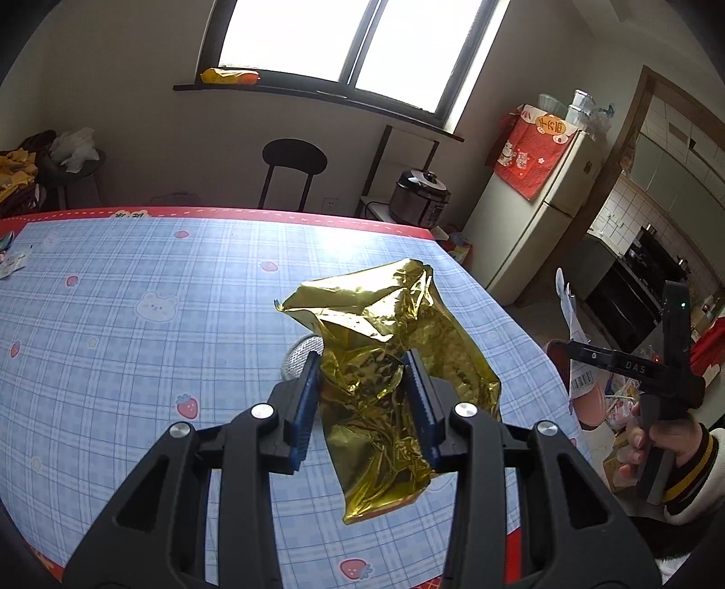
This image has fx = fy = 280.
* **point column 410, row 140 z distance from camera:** 1383 mm
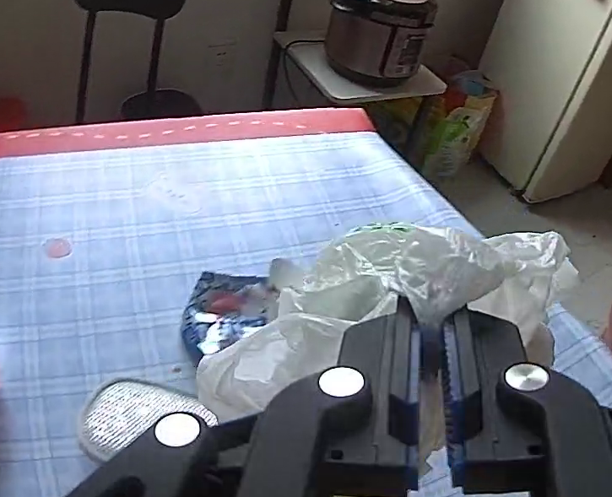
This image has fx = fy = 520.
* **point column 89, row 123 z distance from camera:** 1429 mm
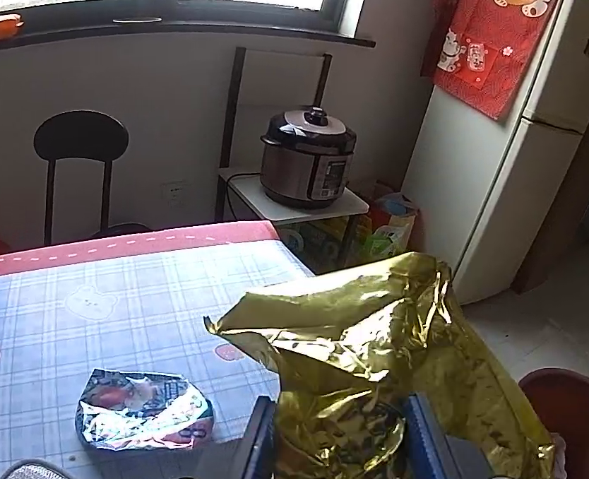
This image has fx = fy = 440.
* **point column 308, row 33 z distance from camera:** 1402 mm
